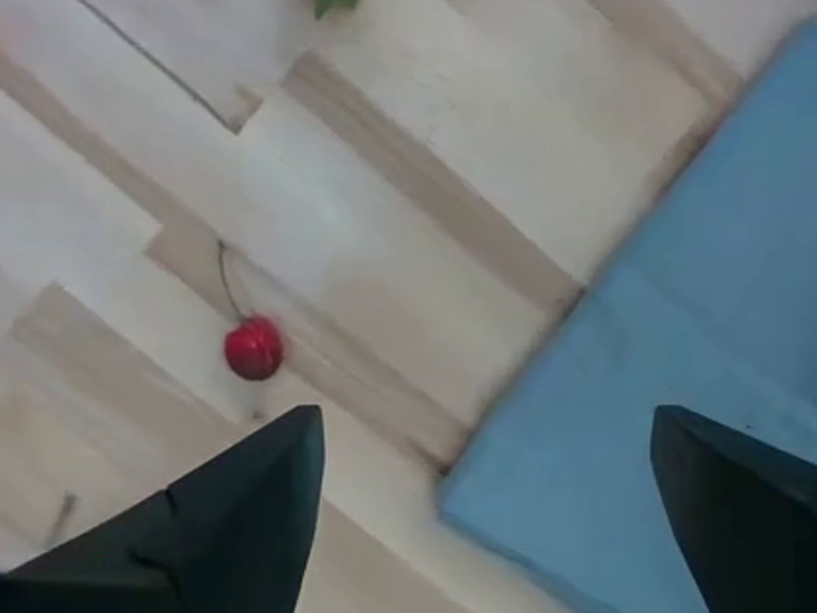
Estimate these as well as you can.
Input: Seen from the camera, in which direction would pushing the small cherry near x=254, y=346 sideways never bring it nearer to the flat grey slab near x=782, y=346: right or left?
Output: Left
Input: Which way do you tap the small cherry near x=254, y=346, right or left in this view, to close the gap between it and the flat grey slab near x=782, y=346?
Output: Right
